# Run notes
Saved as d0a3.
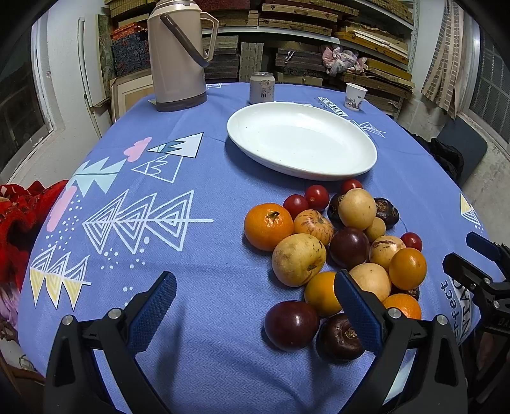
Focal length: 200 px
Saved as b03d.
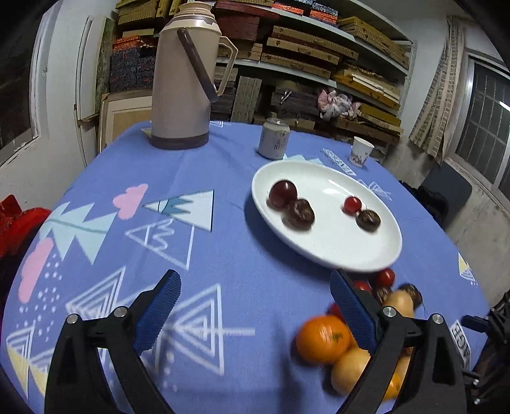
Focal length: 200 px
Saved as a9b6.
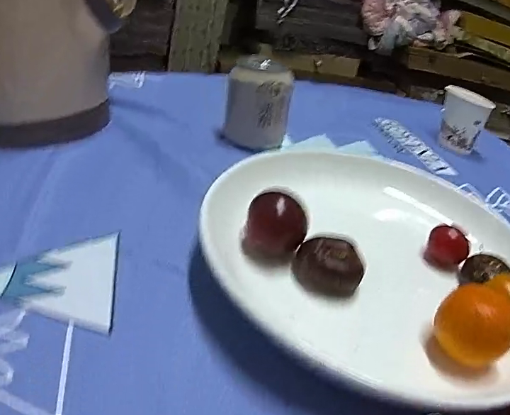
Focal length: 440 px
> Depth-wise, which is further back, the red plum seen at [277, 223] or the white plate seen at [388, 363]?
red plum
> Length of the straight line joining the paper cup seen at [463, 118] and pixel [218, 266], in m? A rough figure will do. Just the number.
0.47
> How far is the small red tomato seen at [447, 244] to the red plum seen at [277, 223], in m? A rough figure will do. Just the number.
0.13
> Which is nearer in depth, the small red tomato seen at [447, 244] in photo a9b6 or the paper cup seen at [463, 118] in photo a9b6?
small red tomato
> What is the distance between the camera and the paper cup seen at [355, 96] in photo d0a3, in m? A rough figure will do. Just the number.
0.47
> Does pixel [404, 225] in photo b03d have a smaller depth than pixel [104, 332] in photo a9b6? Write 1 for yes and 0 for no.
0
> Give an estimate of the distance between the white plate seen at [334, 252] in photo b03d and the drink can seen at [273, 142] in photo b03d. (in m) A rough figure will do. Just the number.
0.29
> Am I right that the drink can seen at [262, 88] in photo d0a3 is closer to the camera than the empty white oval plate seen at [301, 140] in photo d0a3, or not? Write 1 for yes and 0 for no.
0
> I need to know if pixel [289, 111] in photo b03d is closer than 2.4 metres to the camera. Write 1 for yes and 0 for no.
1
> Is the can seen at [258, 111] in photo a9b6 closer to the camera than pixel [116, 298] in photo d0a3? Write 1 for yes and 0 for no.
0
